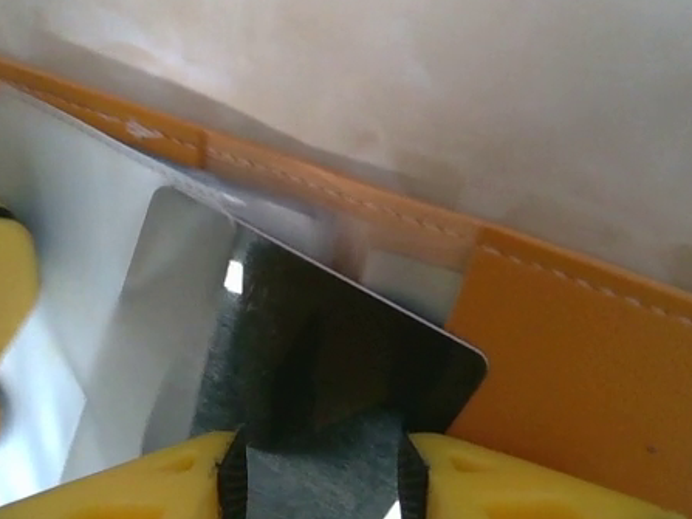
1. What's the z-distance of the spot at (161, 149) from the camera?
~9.8 cm.
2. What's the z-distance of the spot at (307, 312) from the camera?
~9.8 cm.
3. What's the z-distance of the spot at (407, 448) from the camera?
~8.9 cm.
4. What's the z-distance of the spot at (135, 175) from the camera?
~10.1 cm.
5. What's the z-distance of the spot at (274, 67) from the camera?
~8.7 cm.
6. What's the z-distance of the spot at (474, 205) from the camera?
~8.3 cm.
